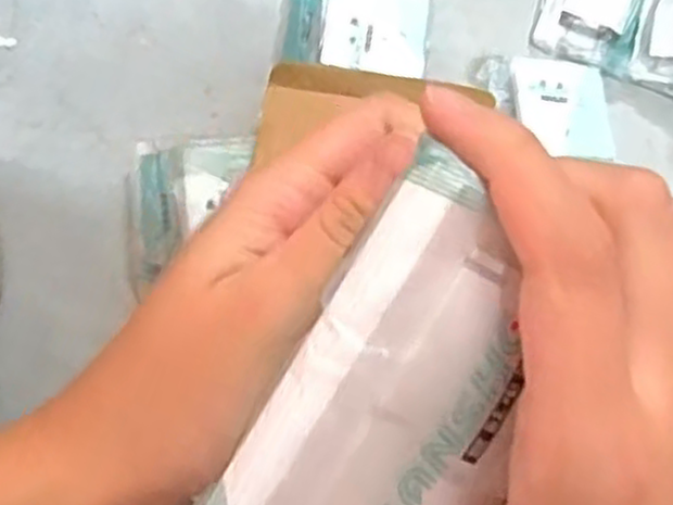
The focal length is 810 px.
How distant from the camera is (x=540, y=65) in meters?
0.649

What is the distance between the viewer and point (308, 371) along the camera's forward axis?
143 mm

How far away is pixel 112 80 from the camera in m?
0.649

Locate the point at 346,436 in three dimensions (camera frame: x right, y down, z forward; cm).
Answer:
(0.2, 3.2, 14.9)

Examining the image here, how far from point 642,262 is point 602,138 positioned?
21.12 inches

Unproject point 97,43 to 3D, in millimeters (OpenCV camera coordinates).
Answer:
(-199, -175, 649)

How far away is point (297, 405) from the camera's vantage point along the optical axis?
0.144 metres

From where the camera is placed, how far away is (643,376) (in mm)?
147

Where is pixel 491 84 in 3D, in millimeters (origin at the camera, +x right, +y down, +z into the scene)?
(124, -137, 638)

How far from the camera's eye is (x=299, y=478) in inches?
5.81

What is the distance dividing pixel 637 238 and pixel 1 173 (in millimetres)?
582

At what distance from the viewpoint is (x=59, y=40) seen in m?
0.648

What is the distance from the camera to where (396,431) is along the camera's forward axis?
0.503 ft

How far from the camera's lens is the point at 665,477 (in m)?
0.149
